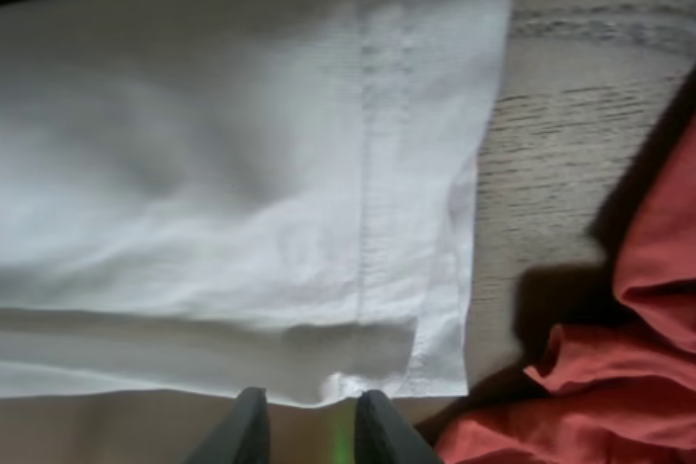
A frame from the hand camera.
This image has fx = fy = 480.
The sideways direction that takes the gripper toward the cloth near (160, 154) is left.
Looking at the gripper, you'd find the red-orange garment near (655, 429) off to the right in this shot.
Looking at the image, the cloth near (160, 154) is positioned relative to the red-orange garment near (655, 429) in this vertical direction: up.
